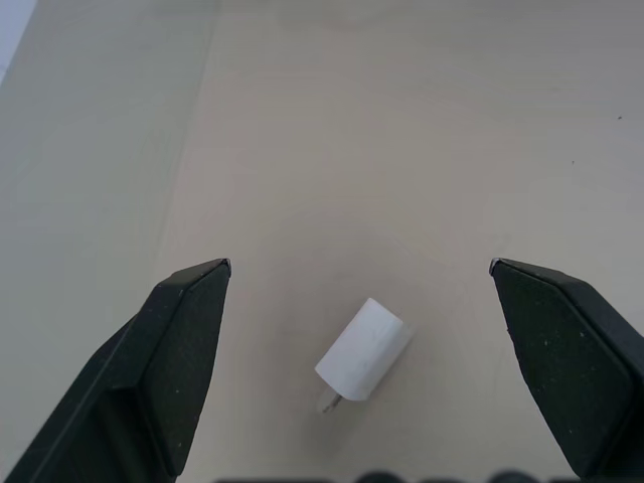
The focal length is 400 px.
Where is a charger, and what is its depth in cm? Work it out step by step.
Location: (361, 348)
Edges: (332, 344), (380, 381)
Size in pixels = sqrt((380 - 332)^2 + (381 - 344)^2) = 61 px
Physical size ≈ 2.9 cm
Distance = focal length * physical size / size in pixels = 400 * 2.9 / 61 = 19.0 cm
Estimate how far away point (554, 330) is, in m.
0.07
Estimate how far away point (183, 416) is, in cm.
7.1
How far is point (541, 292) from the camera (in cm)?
7.9
